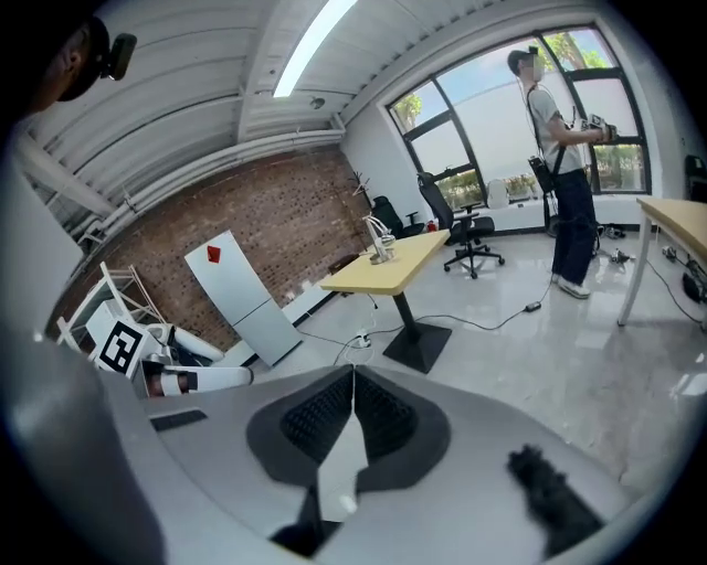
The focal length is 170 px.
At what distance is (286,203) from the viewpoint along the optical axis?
7.593ft

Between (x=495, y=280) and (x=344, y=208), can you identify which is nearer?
(x=495, y=280)

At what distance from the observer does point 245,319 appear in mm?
1527

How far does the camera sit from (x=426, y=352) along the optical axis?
1.040m

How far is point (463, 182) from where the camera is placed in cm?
212.1

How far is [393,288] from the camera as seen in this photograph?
0.564m

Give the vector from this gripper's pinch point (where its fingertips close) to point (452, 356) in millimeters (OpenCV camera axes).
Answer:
(636, 437, 845)

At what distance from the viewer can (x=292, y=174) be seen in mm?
2331

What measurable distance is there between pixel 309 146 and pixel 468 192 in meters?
2.831

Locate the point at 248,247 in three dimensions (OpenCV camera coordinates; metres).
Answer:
(-1.506, -0.486, 2.025)

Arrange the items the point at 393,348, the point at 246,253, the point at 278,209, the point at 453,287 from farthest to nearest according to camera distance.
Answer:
the point at 278,209, the point at 246,253, the point at 453,287, the point at 393,348

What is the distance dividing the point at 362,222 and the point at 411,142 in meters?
1.717

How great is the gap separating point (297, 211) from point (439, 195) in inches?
80.11

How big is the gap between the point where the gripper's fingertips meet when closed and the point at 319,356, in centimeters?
165.9

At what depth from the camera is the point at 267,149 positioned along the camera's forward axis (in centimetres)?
186.0

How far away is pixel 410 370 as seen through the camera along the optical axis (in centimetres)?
101.8

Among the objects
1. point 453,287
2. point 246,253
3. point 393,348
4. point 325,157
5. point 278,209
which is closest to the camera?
point 393,348

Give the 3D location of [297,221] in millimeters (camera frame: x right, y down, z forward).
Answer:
(-933, -972, 2438)

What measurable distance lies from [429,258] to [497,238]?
7.084 feet

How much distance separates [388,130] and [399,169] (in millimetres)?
680

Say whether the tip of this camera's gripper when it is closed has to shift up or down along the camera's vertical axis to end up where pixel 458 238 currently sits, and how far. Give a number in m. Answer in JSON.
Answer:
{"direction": "up", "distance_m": 0.505}

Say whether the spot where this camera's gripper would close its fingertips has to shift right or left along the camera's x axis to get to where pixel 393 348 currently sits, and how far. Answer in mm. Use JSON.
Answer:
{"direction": "right", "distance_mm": 296}

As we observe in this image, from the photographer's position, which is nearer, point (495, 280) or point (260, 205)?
point (495, 280)

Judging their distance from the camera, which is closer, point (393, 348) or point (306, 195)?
point (393, 348)

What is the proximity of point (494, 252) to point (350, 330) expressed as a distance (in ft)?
6.529

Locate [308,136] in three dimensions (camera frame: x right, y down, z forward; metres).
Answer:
(-0.768, -2.339, 2.074)

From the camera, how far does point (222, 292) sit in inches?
54.53
